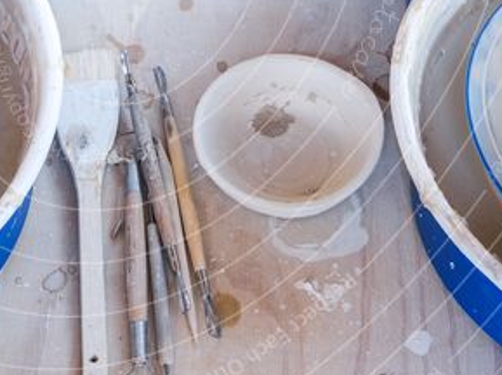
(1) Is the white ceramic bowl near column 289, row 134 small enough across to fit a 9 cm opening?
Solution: No
